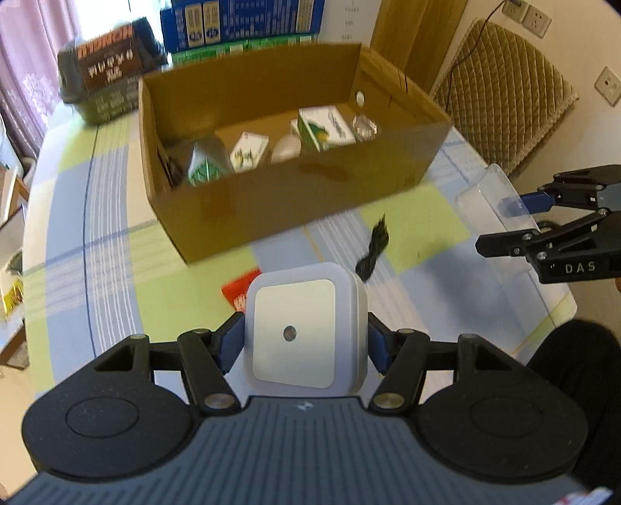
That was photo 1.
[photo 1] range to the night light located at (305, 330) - 12 cm
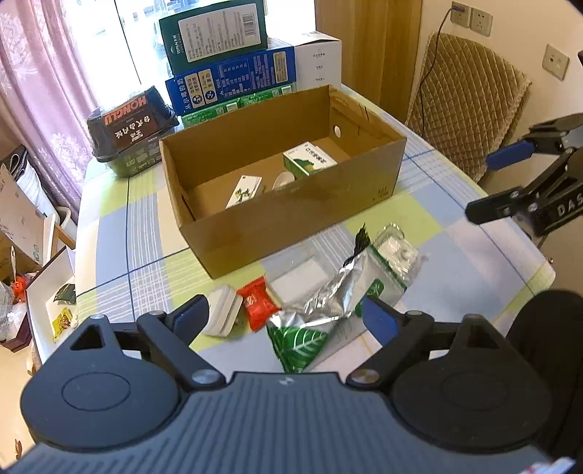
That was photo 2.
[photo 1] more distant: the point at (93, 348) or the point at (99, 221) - the point at (99, 221)
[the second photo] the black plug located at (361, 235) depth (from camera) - 40 cm
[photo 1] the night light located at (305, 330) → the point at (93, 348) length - 28 cm
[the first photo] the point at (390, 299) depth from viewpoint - 32 cm
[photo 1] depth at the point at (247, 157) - 36 cm
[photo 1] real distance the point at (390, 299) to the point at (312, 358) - 22 cm
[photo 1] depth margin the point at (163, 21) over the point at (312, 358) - 19 cm
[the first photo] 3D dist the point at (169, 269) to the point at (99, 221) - 14 cm
